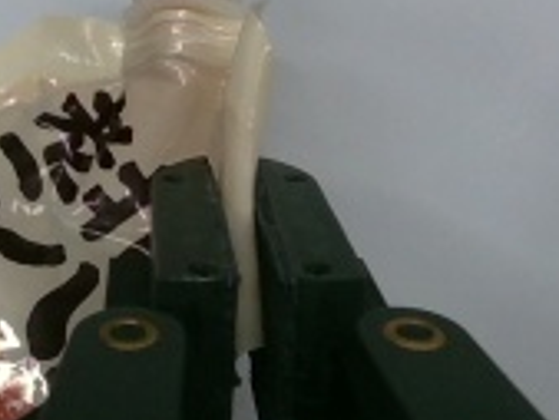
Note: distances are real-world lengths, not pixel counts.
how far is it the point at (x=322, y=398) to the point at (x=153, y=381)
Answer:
22 millimeters
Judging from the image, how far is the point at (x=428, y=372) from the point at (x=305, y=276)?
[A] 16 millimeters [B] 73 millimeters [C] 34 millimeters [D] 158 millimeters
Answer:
[A]
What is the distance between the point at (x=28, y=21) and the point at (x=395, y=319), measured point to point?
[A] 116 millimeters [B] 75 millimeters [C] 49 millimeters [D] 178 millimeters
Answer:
[A]
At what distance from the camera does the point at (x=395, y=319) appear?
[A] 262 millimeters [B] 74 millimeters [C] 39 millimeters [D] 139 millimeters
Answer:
[B]
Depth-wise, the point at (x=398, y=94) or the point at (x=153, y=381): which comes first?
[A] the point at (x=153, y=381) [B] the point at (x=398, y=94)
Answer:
[A]
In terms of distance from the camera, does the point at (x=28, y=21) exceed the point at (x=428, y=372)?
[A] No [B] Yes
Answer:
[B]
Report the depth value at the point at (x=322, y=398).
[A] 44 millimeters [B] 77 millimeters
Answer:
[B]
